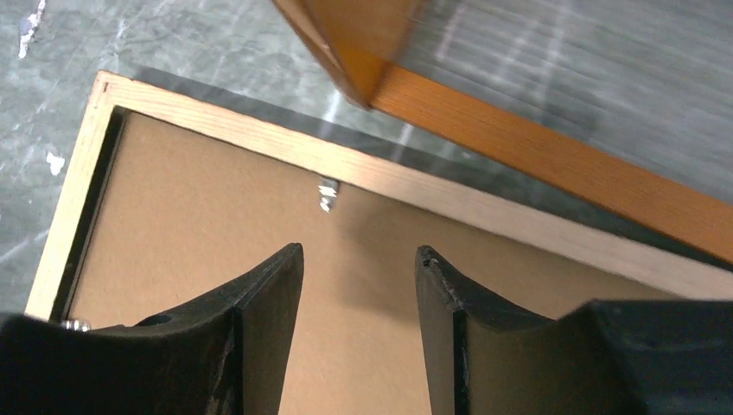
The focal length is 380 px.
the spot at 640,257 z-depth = 15.5 cm.
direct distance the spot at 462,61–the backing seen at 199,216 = 15.2 cm.
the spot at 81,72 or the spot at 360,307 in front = The spot at 360,307.
